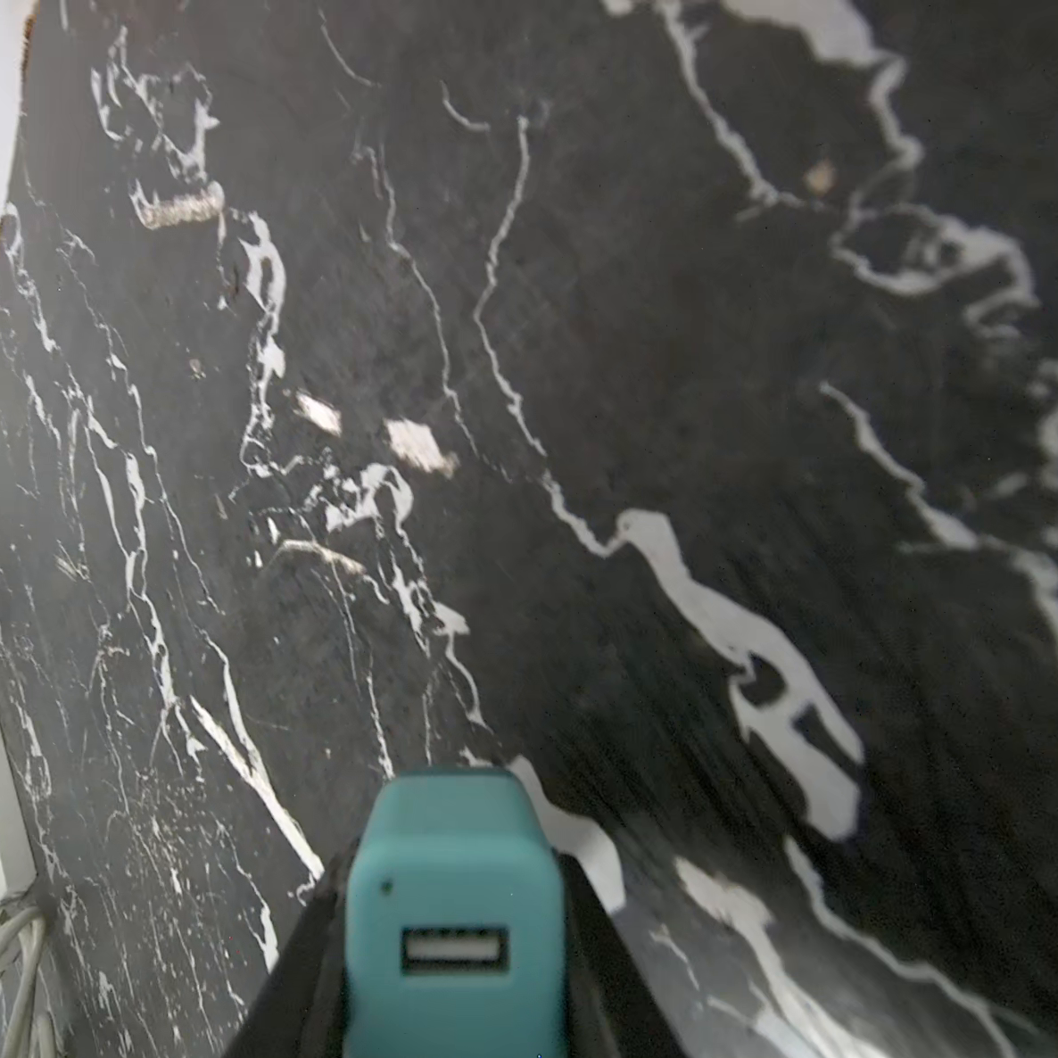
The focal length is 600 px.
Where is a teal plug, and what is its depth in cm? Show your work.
Pixel: (463, 872)
Edge pixels: (345, 920), (564, 919)
Size in the image = sqrt((564 - 345)**2 + (920 - 919)**2) = 219 px
Real size ~ 2.6 cm
Depth = focal length * real size / size in the image = 600 * 2.6 / 219 = 7.1 cm
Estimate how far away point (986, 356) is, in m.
0.072
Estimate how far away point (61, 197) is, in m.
0.253
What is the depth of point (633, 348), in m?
0.099
